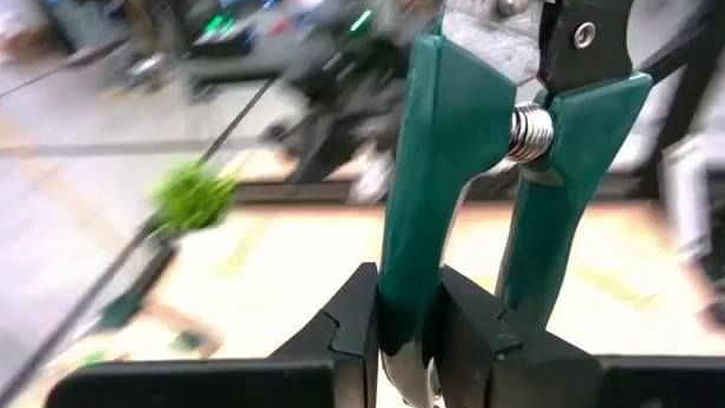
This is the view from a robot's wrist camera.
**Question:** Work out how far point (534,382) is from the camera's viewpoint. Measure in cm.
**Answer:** 4.8 centimeters

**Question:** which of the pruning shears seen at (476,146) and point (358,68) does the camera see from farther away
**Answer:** point (358,68)

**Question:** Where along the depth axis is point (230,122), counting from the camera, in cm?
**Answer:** 307.8 centimeters

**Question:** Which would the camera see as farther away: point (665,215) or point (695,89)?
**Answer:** point (665,215)

